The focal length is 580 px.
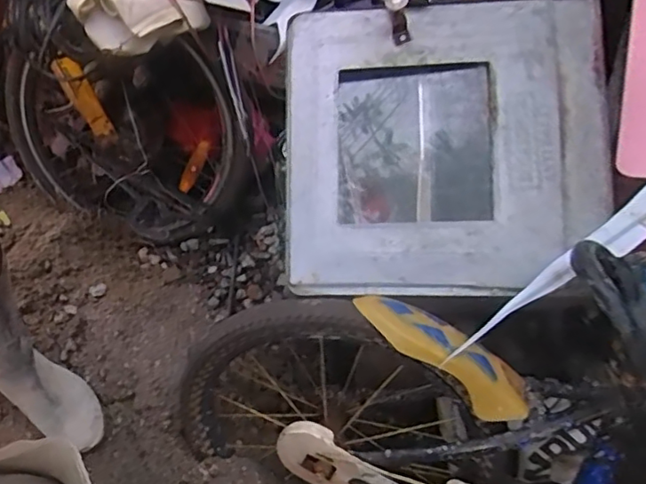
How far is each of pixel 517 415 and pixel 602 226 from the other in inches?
9.41

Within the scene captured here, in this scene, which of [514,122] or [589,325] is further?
[589,325]

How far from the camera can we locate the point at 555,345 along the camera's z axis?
1.007 m

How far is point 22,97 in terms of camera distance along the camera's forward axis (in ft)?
3.235

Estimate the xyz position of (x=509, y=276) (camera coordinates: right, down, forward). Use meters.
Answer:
(0.203, 0.041, 0.717)

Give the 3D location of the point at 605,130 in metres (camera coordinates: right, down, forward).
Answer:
(0.330, -0.132, 0.799)

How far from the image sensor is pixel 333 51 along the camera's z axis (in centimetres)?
76.1

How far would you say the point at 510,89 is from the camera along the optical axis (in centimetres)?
76.1

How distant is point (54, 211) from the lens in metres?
1.052

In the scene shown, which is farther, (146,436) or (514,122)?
(146,436)

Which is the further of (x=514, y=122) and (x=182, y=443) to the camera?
(x=182, y=443)

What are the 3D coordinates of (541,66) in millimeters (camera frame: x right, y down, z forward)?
(246, -205, 766)

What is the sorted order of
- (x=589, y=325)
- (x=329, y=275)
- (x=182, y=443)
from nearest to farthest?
(x=329, y=275) < (x=182, y=443) < (x=589, y=325)

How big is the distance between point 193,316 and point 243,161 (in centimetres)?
28.8

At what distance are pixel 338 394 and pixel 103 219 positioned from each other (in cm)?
58.3

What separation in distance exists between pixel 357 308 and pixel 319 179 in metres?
0.165

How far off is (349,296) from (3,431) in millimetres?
636

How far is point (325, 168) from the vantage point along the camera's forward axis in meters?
0.737

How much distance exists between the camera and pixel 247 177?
1077mm

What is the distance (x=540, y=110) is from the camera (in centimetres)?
74.5

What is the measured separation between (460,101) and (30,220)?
786 millimetres

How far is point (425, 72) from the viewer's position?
773 millimetres

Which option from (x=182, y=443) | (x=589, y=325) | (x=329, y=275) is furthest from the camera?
(x=589, y=325)
